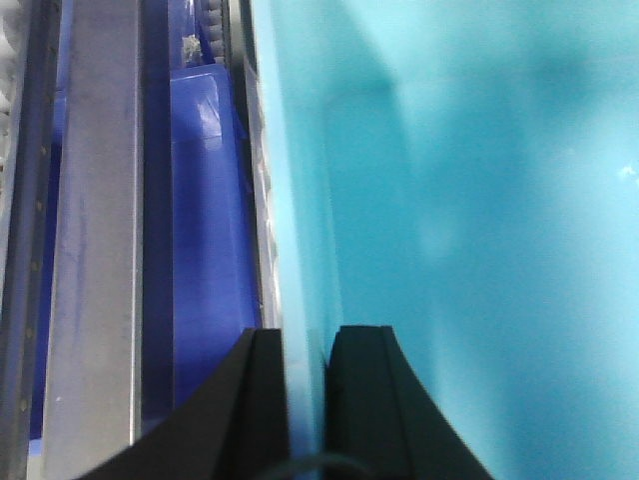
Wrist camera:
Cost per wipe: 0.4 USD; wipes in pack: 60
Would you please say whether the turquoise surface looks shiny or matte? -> Shiny
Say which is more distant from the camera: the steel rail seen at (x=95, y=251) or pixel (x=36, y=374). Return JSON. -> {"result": "pixel (x=36, y=374)"}
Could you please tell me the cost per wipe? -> 0.4 USD
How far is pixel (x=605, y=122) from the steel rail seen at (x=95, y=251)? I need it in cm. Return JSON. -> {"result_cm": 22.2}
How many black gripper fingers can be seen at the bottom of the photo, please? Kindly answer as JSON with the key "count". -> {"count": 2}
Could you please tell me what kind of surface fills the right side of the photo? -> A smooth, shiny turquoise surface
